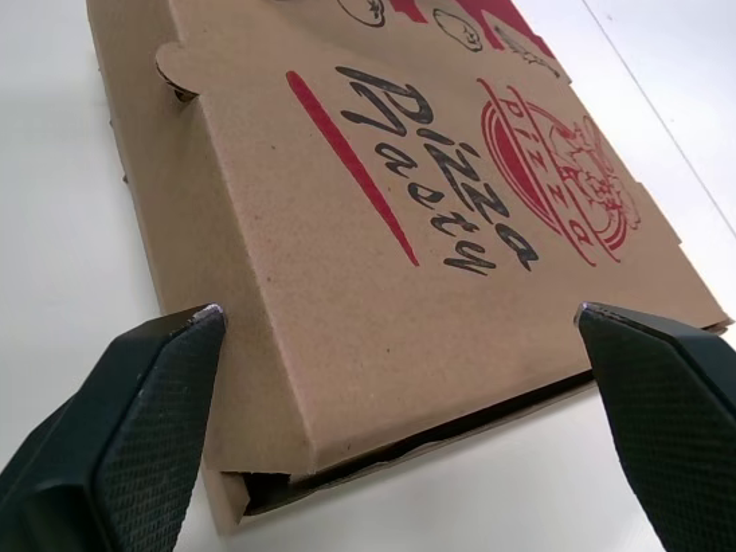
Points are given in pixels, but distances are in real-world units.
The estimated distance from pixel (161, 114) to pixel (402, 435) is 8.6 cm.
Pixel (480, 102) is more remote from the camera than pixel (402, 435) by 8.5 cm.
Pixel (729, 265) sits 30.3 cm from the camera.
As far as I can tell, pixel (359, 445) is 8.8 cm from the camera.
